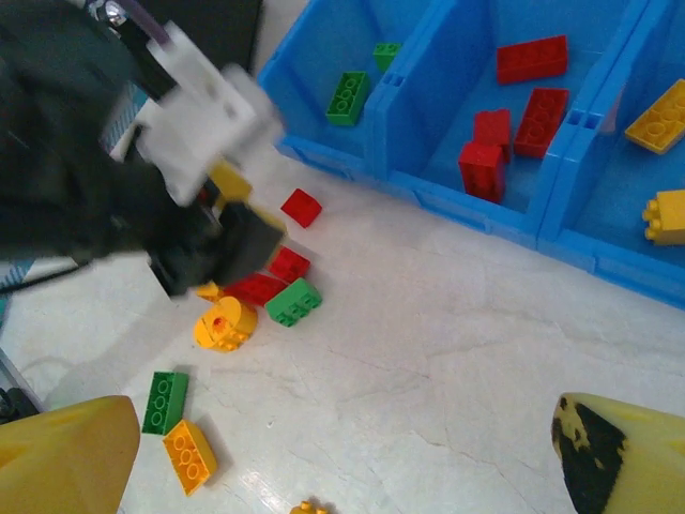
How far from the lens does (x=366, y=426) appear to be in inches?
14.59

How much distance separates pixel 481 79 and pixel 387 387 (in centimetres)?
33.4

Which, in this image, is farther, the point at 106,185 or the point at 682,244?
the point at 682,244

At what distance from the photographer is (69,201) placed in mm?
192

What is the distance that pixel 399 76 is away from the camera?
356 millimetres

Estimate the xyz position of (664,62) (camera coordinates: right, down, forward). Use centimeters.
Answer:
(29.0, -17.4, 37.0)

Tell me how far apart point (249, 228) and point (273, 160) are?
0.29 m

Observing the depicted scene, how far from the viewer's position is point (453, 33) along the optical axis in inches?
14.98

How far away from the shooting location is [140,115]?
0.71m

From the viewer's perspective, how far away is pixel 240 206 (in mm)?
266

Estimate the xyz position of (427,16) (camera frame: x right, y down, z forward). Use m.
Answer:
(0.079, -0.213, 0.368)

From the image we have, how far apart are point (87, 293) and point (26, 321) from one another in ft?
0.40

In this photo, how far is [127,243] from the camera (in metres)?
0.23

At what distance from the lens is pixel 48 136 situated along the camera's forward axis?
0.505 ft

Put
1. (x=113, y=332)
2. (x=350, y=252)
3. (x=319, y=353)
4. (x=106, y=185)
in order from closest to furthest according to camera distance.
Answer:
(x=106, y=185), (x=319, y=353), (x=350, y=252), (x=113, y=332)

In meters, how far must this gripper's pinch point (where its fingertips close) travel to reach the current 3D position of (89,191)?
0.18

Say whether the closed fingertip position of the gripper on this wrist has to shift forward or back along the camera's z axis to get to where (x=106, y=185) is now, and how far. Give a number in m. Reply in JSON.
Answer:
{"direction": "forward", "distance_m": 0.119}

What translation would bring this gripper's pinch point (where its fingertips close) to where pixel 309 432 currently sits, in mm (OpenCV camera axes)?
(-27, 126, 296)

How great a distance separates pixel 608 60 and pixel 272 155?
37.1 centimetres

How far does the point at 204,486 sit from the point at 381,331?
0.23 meters

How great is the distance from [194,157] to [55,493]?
0.20 meters

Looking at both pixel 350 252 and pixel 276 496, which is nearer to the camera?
pixel 276 496

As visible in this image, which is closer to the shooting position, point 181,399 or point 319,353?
point 319,353

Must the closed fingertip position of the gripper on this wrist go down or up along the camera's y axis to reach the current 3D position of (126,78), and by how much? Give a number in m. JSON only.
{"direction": "up", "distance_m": 0.106}

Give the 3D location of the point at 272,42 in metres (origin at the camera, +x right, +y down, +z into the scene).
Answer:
(-0.098, -0.326, 0.630)

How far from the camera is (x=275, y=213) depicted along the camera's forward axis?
503 mm

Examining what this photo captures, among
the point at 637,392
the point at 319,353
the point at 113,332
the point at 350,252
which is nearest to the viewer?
the point at 637,392
